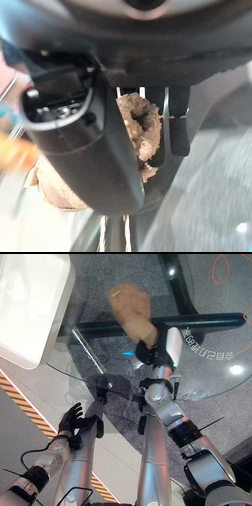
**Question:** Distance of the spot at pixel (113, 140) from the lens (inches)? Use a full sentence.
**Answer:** In this image, the depth of the spot at pixel (113, 140) is roughly 2.5 in.

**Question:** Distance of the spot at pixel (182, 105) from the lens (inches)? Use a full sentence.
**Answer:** In this image, the depth of the spot at pixel (182, 105) is roughly 4.5 in.

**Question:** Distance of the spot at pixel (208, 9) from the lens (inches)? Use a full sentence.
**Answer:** In this image, the depth of the spot at pixel (208, 9) is roughly 1.7 in.

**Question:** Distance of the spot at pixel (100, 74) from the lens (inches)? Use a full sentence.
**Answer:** In this image, the depth of the spot at pixel (100, 74) is roughly 2.5 in.

